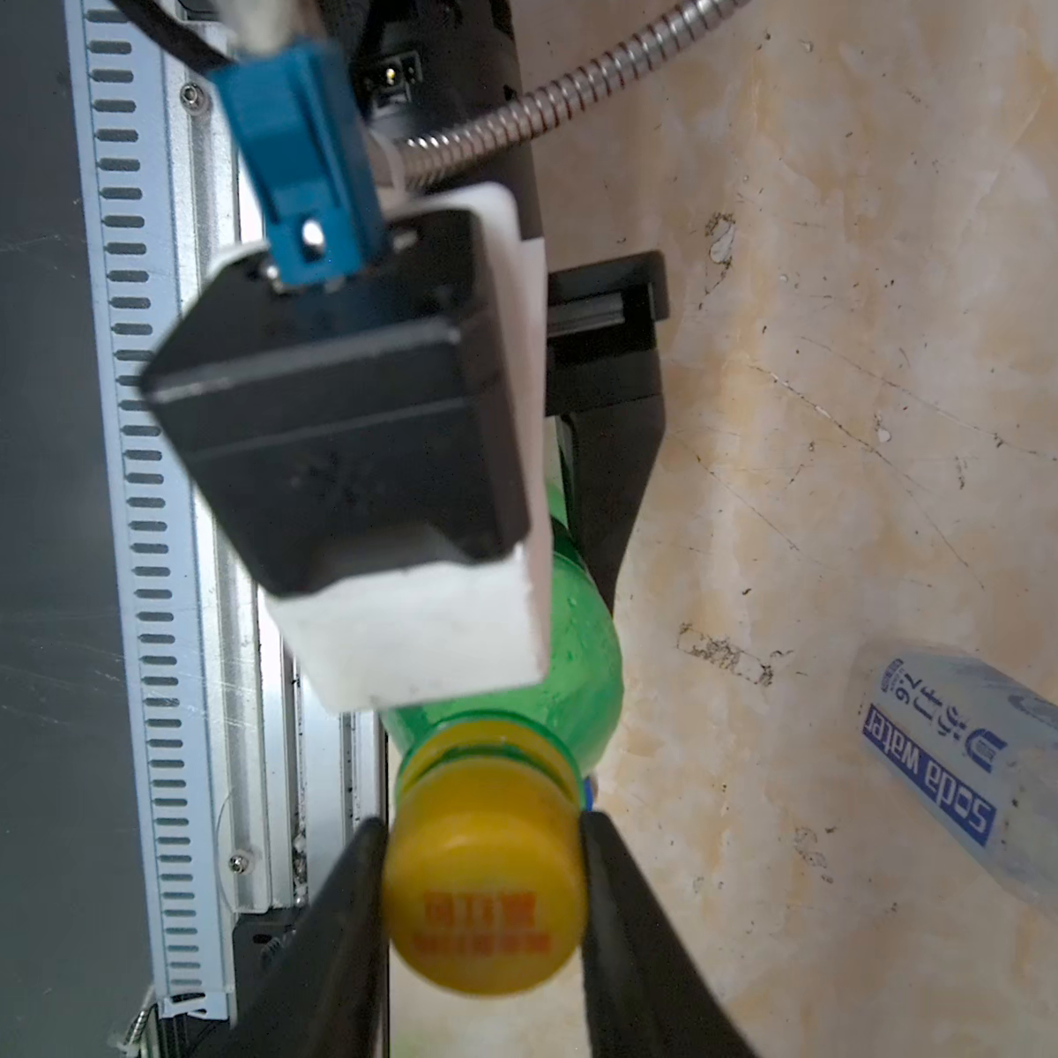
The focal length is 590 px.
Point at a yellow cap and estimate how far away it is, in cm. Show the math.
Position in the image: (482, 853)
Edges: (385, 862), (581, 852)
Size in the image = sqrt((581 - 385)^2 + (862 - 852)^2) = 196 px
Real size ≈ 2.7 cm
Distance from the camera = focal length * real size / size in the image = 590 * 2.7 / 196 = 8.1 cm
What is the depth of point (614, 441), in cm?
13.2
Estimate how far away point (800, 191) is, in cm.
27.2
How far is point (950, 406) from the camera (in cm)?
29.1
